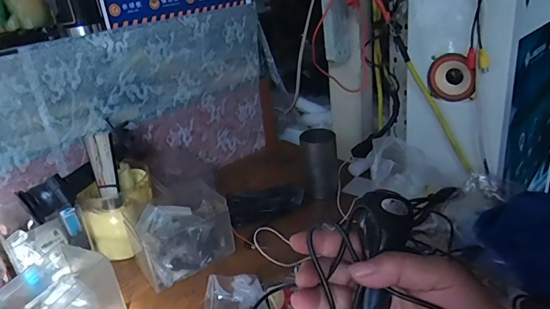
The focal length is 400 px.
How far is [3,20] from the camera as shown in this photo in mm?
592

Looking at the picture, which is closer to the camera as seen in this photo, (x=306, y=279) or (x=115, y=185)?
(x=306, y=279)

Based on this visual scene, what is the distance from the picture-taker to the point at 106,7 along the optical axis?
65.3cm

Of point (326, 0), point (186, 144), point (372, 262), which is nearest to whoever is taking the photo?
point (372, 262)

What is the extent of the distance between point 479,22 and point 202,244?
0.49 m

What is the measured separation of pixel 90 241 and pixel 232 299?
0.25 metres

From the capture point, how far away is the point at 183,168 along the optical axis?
0.80m

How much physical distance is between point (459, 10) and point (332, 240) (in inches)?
42.51

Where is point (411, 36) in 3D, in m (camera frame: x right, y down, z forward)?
(0.451, -0.393, 1.339)

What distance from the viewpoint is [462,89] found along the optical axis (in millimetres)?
617

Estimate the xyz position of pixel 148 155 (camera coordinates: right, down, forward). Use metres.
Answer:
(-0.242, 0.003, 0.744)

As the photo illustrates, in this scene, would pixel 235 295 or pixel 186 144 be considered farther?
pixel 186 144

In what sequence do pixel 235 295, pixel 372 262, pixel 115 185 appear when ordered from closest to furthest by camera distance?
1. pixel 372 262
2. pixel 235 295
3. pixel 115 185

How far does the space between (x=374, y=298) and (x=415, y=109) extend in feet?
1.69

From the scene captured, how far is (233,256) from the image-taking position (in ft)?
2.02

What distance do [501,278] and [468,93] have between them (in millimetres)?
266

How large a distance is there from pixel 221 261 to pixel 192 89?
0.35m

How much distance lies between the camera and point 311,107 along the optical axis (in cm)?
94.3

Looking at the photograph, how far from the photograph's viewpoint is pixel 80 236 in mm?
592

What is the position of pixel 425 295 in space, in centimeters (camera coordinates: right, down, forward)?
(8.9, 8.4, 24.4)

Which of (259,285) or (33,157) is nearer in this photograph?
(259,285)

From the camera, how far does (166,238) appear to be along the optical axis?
0.55 m

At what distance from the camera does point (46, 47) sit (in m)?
0.59
